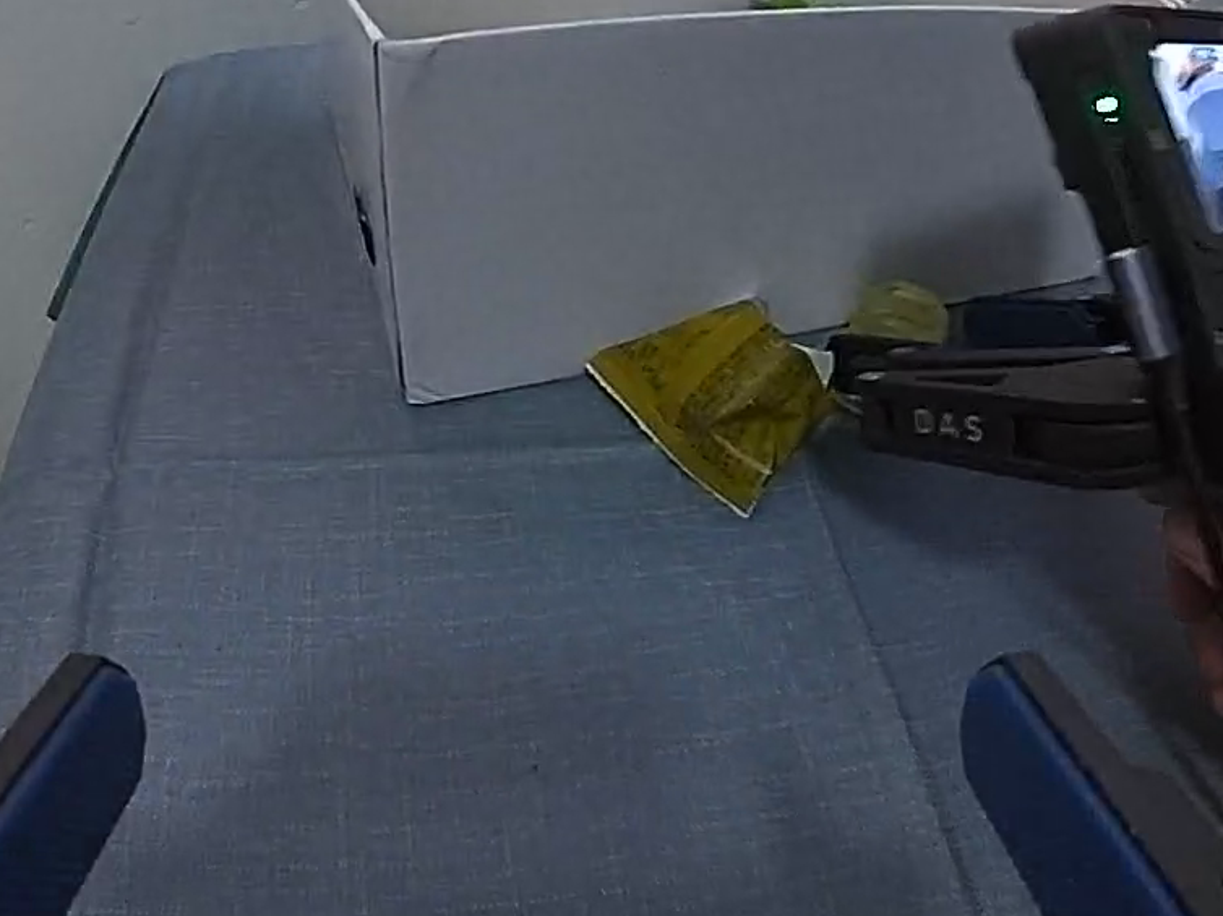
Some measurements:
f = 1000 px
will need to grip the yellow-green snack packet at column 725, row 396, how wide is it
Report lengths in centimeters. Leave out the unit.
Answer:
5.3
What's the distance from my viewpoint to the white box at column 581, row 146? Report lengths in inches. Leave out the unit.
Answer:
10.1
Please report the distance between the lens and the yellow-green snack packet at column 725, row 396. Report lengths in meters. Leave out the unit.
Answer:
0.271
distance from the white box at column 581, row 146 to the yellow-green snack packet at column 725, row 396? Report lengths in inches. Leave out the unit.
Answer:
3.1
